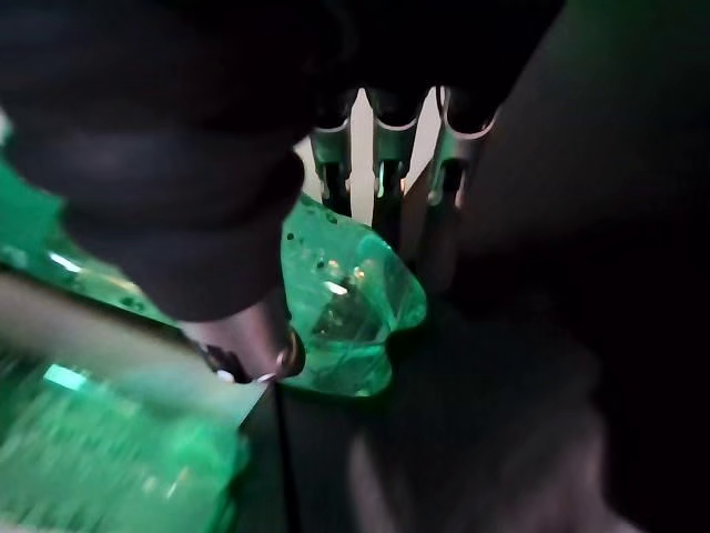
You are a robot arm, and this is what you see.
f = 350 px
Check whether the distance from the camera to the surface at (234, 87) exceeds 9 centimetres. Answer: Nope.
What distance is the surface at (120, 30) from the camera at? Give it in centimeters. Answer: 3.7 centimetres.
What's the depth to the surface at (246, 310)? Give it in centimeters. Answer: 7.1 centimetres.
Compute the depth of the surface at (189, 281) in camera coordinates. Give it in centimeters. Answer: 6.2 centimetres.
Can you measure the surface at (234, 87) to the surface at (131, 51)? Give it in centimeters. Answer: 1.2 centimetres.
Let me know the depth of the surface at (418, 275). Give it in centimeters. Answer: 16.2 centimetres.
